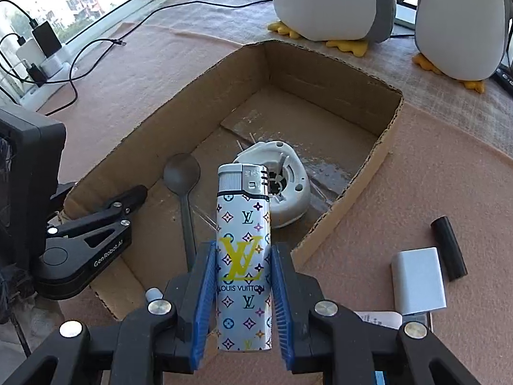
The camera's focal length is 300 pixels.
Supposing the image were spun a quarter turn four times, would the white patterned lighter lie to the right or left of the black cylinder located at 449,247?
Answer: Left.
In normalised coordinates running from -1 at the right edge to +1 at the left edge, is the white adapter's horizontal coordinate positive or negative?
Answer: Negative.
If a zoomed-in crop is centered on the white patterned lighter and I want it on the black cylinder located at 449,247 instead, which way do I slide the crop, right or left?
Answer: Right.
Would a student be correct in claiming the camera is closer to the white adapter than to the white patterned lighter?
Answer: No.
Which way should the white adapter be pushed to move it toward the nearest side edge of the photo, right or left?
Answer: Right.
If a background remover erased everything farther away than the nearer of the white patterned lighter and the white adapter, would the white patterned lighter be erased?
Answer: No.
